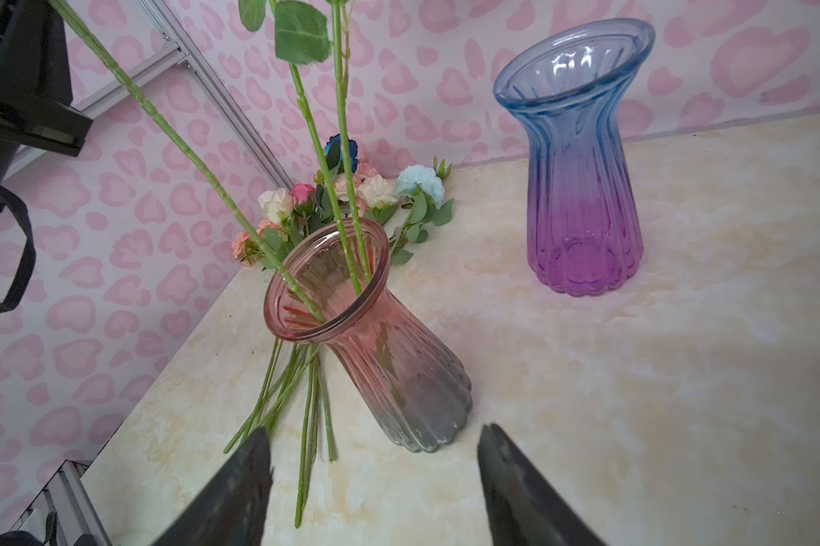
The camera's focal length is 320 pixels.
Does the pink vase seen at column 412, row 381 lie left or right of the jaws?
Right.
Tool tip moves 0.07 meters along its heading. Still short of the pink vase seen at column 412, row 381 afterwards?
Yep.
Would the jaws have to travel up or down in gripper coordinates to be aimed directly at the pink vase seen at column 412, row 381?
Down.
